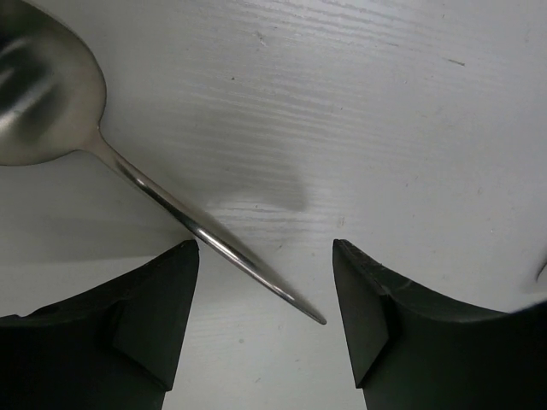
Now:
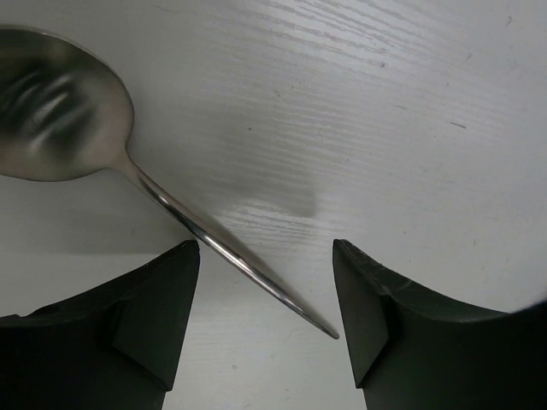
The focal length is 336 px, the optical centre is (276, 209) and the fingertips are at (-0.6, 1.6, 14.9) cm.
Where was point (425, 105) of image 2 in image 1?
[420, 41]
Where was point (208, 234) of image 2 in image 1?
[201, 227]
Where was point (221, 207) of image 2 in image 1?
[212, 201]
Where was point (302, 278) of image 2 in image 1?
[299, 272]
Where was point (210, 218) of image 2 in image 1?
[201, 211]
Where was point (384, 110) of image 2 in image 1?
[376, 51]
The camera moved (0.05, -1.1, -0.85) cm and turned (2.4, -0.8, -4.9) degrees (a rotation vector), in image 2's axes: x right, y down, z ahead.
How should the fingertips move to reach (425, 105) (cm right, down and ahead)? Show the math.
Match in image 1: (420, 41)
Lens distortion: small
With the camera's turn undone = (420, 41) rotated by (-2.4, 0.8, 4.9) degrees = (436, 70)
Shift in y = 70 - 105 = -35 px
Pixels from centre = 70 - 209 = -139 px
Depth = (focal length * move down - pixels from centre * move ahead) / shift = (336 * (-1.1) - (-139) * (-0.85)) / (-35) = (-369.6 - 118.15) / (-35) = -487.75 / (-35) = 13.9 cm
Right of the camera = (x - centre x) * depth / focal length = (425 - 276) * 13.9 / 336 = 6.2 cm
Down from the camera = (y - centre y) * depth / focal length = (105 - 209) * 13.9 / 336 = -4.3 cm
Offset = (right, down, depth) - fingertips = (6.2, -4.3, 13.9) - (-0.6, 1.6, 14.9) = (6.8, -5.9, -1.0) cm
Between the fingers? no
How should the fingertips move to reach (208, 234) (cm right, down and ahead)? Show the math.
Match in image 1: (201, 227)
Lens distortion: small
With the camera's turn undone = (201, 227) rotated by (-2.4, 0.8, 4.9) degrees = (204, 235)
Shift in x = 204 - 208 = -4 px, too small to triangulate
Depth by eye ≈ 14.9 cm
Right of the camera = (x - centre x) * depth / focal length = (208 - 276) * 14.9 / 336 = -3.0 cm
Down from the camera = (y - centre y) * depth / focal length = (234 - 209) * 14.9 / 336 = 1.1 cm
Offset = (right, down, depth) - fingertips = (-3.0, 1.1, 14.9) - (-0.6, 1.6, 14.9) = (-2.4, -0.5, 0.0) cm
Between the fingers? maybe
